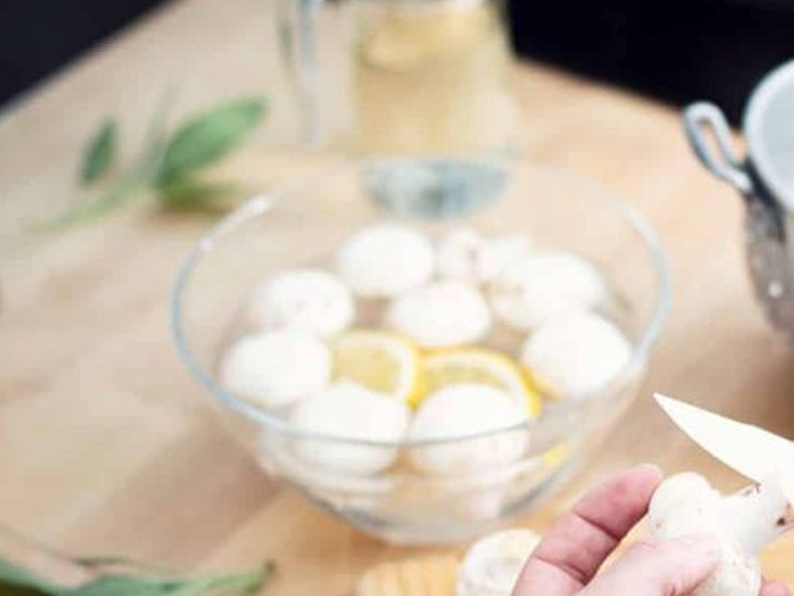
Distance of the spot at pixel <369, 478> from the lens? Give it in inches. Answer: Estimated at 42.7in.
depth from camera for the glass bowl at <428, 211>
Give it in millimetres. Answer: Roughly 1252mm from the viewpoint.
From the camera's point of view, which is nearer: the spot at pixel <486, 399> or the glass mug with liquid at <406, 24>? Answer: It's the spot at pixel <486, 399>.
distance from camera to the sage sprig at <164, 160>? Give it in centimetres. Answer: Somewhere near 130.6cm.
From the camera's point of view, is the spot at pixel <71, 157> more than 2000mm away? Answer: no
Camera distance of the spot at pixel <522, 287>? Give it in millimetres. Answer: The spot at pixel <522, 287> sits about 1169mm away.
